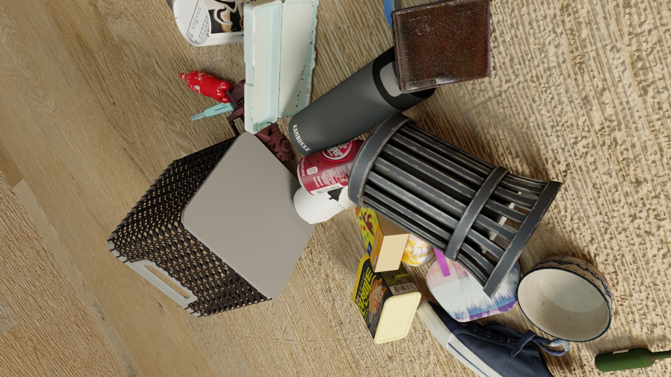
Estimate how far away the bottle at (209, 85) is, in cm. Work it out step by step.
Edge pixels: (180, 76), (228, 96)
True span parallel to the image plane ≈ 10.3 cm
Span in pixels = √((228 - 180)² + (96 - 76)²) = 52 px
Focal length ≈ 480 px
Distance from the camera = focal length × true span / span in pixels = 480 × 10.3 / 52 = 95.1 cm
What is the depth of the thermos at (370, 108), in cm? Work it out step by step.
Edge pixels: (289, 136), (434, 88)
True span parallel to the image plane ≈ 22.6 cm
Span in pixels = √((434 - 289)² + (136 - 88)²) = 153 px
Distance from the camera = focal length × true span / span in pixels = 480 × 22.6 / 153 = 70.9 cm
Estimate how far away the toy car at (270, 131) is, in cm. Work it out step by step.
Edge pixels: (230, 89), (285, 163)
True span parallel to the image plane ≈ 17.0 cm
Span in pixels = √((285 - 230)² + (163 - 89)²) = 92 px
Distance from the camera = focal length × true span / span in pixels = 480 × 17.0 / 92 = 88.7 cm
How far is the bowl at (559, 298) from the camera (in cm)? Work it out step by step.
Edge pixels: (517, 298), (612, 299)
True span parallel to the image plane ≈ 12.7 cm
Span in pixels = √((612 - 517)² + (299 - 298)²) = 95 px
Distance from the camera = focal length × true span / span in pixels = 480 × 12.7 / 95 = 64.2 cm
